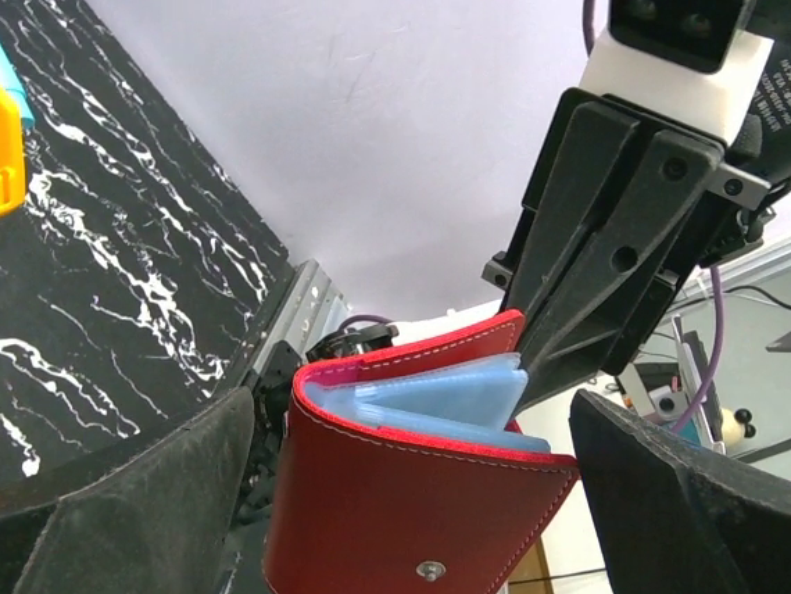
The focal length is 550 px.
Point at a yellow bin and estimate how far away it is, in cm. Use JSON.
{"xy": [9, 133], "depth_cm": 32.8}
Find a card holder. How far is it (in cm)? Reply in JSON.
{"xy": [401, 526], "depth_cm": 13.1}
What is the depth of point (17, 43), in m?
0.457
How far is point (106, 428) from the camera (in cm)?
37.4
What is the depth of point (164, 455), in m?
0.097
